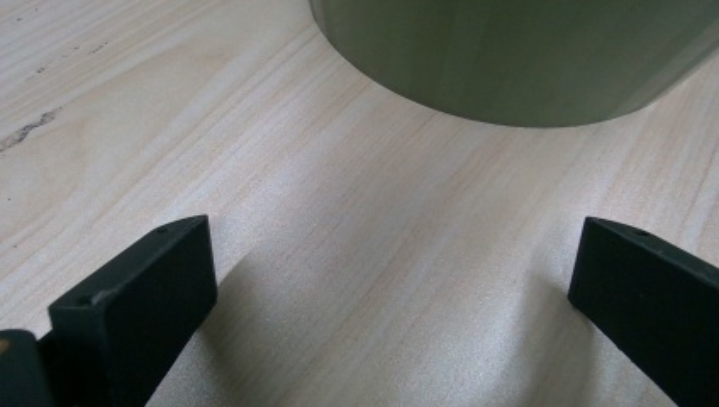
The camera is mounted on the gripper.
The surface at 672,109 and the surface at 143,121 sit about 7 in from each other.
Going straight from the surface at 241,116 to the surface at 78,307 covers 3 in.
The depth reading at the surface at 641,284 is 3 in.
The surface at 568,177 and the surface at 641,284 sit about 2 in from each other.
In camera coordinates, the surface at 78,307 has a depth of 2 in.
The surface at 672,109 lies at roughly 5 in from the camera.
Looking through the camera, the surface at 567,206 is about 4 in away.
